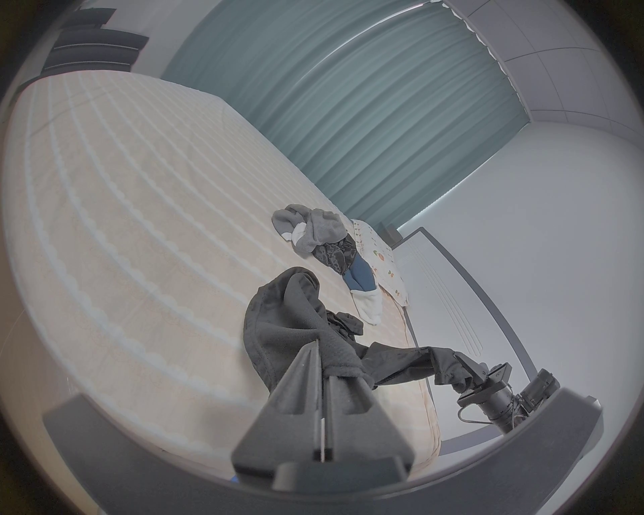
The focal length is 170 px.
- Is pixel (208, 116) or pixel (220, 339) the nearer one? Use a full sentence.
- Of pixel (208, 116) and pixel (220, 339), the shallower in depth is pixel (220, 339).
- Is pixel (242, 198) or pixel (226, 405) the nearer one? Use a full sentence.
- Of pixel (242, 198) and pixel (226, 405), the shallower in depth is pixel (226, 405).
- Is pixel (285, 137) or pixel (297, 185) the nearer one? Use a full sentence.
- Of pixel (285, 137) and pixel (297, 185), the shallower in depth is pixel (297, 185).
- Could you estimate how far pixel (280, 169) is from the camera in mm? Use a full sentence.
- The distance from the camera to pixel (280, 169) is 881 millimetres.
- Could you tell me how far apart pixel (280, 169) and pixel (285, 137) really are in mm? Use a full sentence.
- Between pixel (280, 169) and pixel (285, 137), the distance is 809 millimetres.
